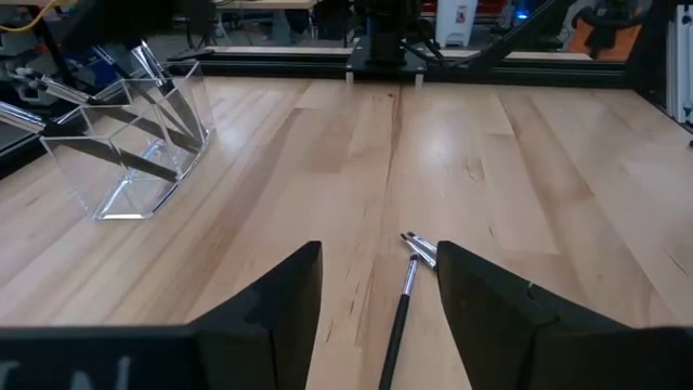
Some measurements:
**Question:** lateral offset of the silver ferrule seen at x=33, y=120 from the gripper fingers?
**Answer:** 0.246 m left.

**Question:** To aim the TCP right at the silver ferrule seen at x=33, y=120, is that up or down in the image?
**Answer:** Up.

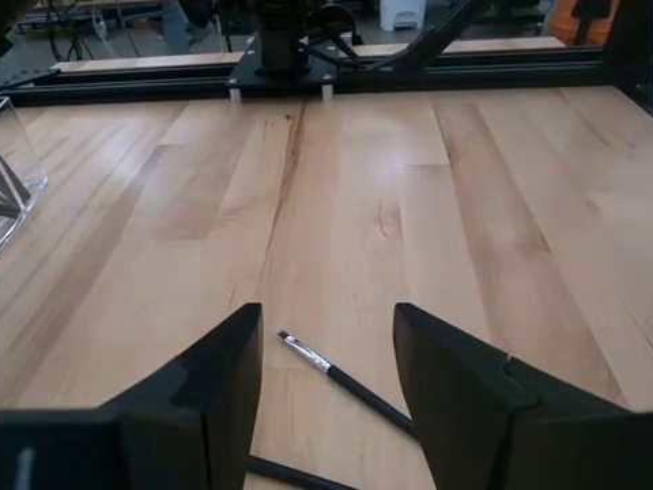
**Question:** lateral offset of the dark pencil-like stick seen at x=339, y=376 from the gripper fingers?
**Answer:** 0.014 m right.

**Question:** To aim the TCP right at the dark pencil-like stick seen at x=339, y=376, is that up or down in the image?
**Answer:** Down.

